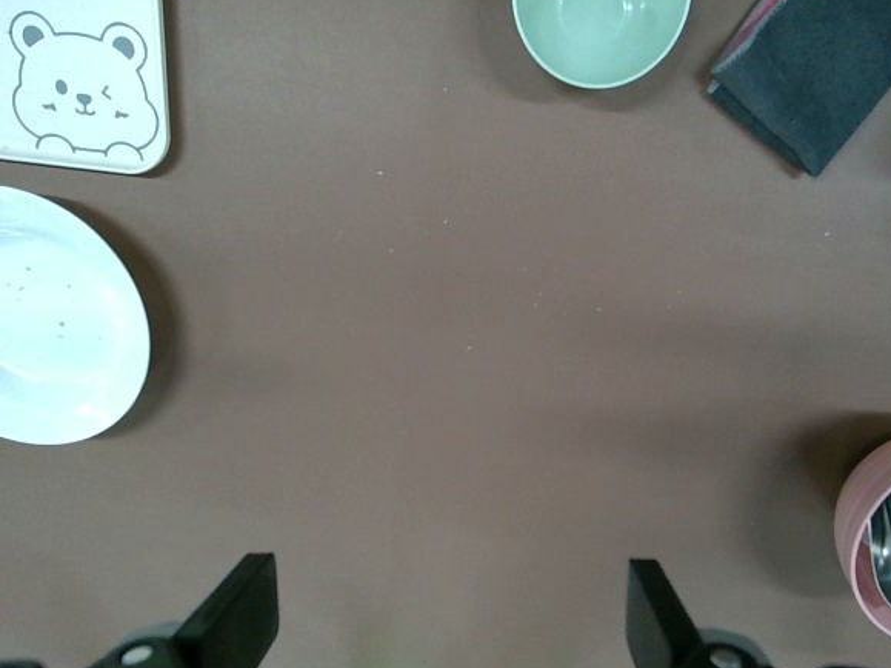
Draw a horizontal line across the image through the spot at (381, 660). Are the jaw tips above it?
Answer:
yes
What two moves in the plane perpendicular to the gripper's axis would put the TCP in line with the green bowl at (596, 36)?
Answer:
right: 8.8 cm, then up: 26.4 cm
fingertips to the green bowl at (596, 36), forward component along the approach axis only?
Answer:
31.1 cm
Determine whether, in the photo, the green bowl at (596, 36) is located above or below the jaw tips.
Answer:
above
